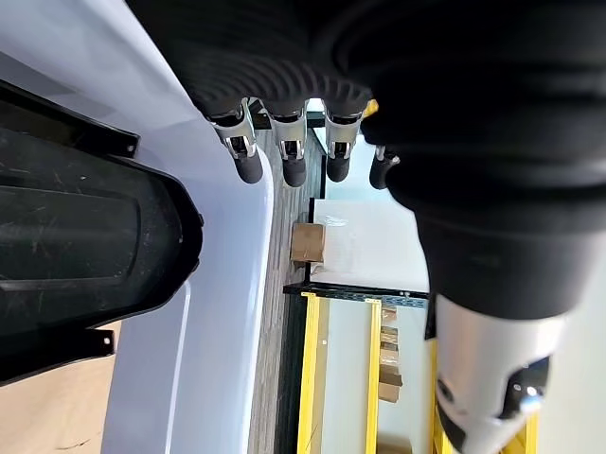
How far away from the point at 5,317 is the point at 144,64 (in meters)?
0.164

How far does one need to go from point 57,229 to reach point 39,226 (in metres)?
0.010

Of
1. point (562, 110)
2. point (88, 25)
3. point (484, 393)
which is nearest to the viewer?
point (562, 110)

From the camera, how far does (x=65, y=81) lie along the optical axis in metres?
0.179

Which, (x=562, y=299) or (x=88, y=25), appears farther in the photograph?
(x=88, y=25)

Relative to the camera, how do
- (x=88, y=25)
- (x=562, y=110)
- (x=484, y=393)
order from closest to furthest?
(x=562, y=110), (x=484, y=393), (x=88, y=25)

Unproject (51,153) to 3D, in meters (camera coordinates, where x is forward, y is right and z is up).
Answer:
(0.187, -0.163, 0.057)

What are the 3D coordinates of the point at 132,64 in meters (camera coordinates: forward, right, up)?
(0.169, -0.101, 0.102)

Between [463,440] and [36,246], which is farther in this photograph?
[36,246]

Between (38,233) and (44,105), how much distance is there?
75mm

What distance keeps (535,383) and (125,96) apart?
0.250 metres

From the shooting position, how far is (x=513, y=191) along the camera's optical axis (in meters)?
0.051

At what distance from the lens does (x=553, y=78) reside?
4.3 cm

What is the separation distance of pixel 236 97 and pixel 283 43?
0.108ft

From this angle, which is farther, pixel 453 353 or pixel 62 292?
pixel 62 292

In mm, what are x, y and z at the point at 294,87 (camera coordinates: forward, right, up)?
(79, -4, 42)

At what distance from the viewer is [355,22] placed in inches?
2.01

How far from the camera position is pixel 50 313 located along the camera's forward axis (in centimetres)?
18.7

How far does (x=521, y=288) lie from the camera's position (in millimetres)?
57

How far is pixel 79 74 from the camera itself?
174 millimetres

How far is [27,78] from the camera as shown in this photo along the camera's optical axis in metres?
0.173

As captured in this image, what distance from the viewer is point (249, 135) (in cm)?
14.4

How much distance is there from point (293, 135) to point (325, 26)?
9.9 cm
